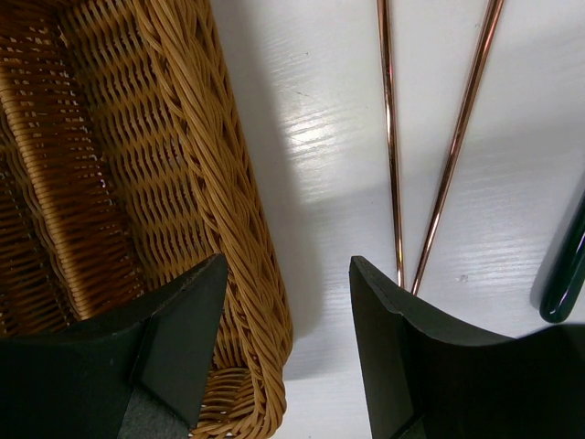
On which side of the green handle, left or right as the camera sees it, should a brace go so it doesn't tip when the gripper pushes it sideways? Return JSON. -> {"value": "right"}
Hand placement for shoving the green handle toward the gripper: right or left side of it, from the camera's view? Return JSON. -> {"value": "right"}
